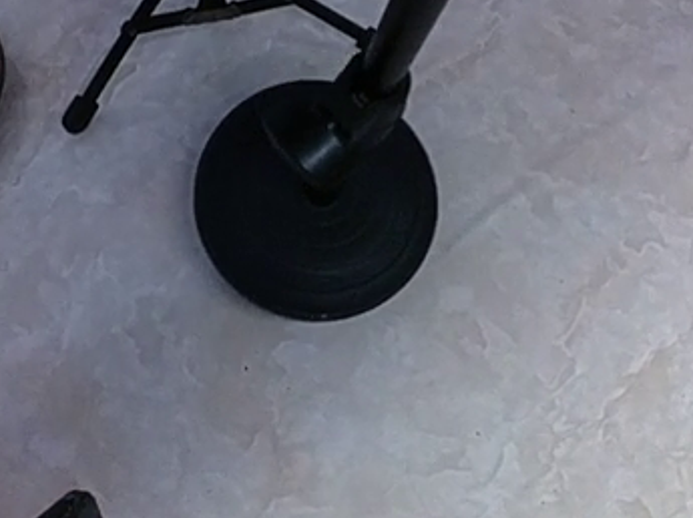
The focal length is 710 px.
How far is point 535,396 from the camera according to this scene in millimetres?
315

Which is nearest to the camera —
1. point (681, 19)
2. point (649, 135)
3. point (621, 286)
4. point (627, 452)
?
point (627, 452)

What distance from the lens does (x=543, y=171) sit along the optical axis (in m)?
0.361

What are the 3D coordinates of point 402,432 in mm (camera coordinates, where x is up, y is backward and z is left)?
(-78, -312, -24)

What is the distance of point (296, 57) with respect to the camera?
0.397 meters

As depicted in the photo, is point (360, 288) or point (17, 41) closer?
point (360, 288)

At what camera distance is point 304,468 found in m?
0.308

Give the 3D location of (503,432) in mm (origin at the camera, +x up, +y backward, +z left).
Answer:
(-79, -309, -69)

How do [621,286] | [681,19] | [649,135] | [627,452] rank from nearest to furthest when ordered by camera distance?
[627,452] → [621,286] → [649,135] → [681,19]

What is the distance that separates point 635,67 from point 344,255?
0.213 metres

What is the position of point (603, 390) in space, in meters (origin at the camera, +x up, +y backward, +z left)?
(-0.063, -0.313, -0.118)

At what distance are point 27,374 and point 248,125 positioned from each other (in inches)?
6.63

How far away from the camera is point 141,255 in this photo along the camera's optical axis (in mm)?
353

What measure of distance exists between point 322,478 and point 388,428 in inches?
1.47

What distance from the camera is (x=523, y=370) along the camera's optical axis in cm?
32.0

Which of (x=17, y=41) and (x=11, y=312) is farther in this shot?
(x=17, y=41)

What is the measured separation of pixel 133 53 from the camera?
0.406 metres

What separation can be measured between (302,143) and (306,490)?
15.1cm

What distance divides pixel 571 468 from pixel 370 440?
3.59 inches

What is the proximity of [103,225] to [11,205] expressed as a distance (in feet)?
0.202

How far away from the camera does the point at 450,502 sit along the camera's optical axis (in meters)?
0.299

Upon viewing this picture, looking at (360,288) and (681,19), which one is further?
(681,19)

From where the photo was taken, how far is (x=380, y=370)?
12.78 inches
